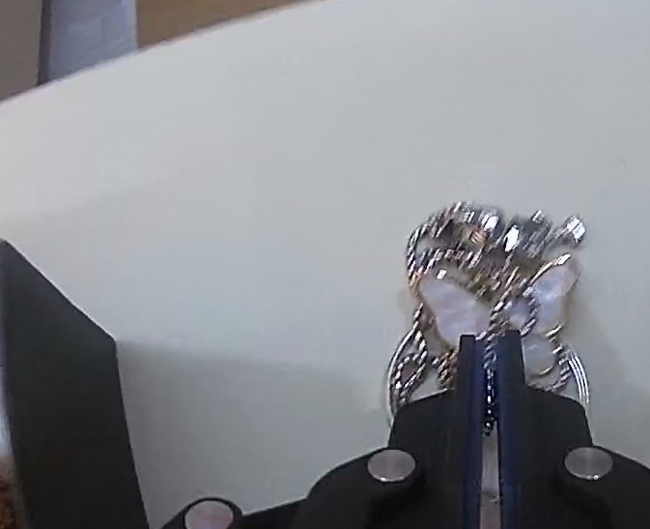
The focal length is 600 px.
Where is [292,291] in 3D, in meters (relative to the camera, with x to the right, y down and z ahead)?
(-0.009, 0.007, 0.156)

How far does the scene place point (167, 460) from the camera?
14.0cm

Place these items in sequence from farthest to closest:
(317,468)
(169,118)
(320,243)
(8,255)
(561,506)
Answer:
(169,118), (320,243), (317,468), (8,255), (561,506)

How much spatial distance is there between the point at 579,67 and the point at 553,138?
0.110 ft

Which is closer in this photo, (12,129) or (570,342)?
(570,342)

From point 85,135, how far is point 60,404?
0.105 meters

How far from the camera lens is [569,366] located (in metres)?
0.141

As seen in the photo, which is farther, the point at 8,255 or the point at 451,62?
the point at 451,62

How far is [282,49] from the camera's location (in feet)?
0.622

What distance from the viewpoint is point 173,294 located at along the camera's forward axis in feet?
0.519

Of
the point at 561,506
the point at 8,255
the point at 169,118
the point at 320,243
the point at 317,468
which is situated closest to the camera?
the point at 561,506

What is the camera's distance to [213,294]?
157 mm

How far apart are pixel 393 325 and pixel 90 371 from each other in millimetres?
76

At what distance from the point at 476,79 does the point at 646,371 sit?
4.13 inches

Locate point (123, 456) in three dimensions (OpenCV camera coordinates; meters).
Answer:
(-0.050, 0.045, 0.130)

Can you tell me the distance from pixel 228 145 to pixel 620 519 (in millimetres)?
146

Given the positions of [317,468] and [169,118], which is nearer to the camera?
[317,468]

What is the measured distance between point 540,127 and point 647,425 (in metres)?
0.095

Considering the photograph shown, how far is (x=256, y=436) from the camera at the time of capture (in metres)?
0.142

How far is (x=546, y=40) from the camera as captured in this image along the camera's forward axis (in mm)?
184

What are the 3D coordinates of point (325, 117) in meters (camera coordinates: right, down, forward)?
(-0.001, -0.044, 0.177)

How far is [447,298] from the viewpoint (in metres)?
0.146

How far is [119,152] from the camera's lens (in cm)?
17.7
